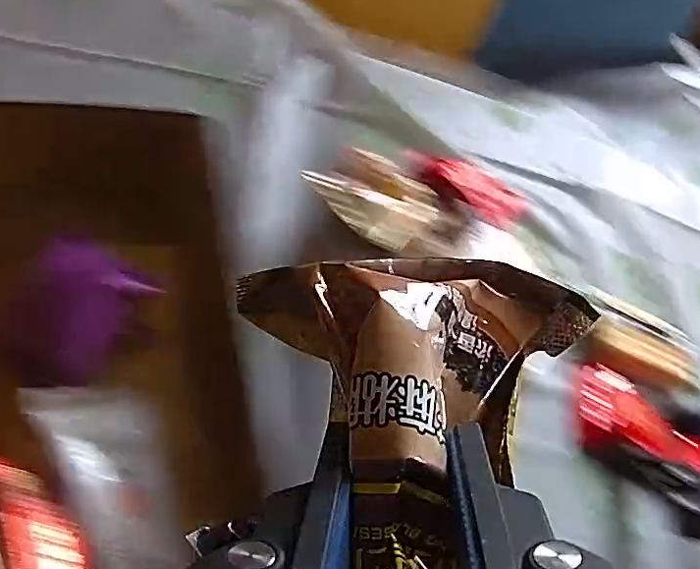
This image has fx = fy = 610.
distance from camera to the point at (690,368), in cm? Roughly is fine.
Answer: 36
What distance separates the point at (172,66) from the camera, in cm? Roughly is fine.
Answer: 37
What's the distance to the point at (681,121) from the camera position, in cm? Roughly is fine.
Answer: 85
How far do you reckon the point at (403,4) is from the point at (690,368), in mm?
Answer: 754
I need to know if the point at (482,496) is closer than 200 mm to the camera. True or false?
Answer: true
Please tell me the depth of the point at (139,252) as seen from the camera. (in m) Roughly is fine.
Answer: 0.28
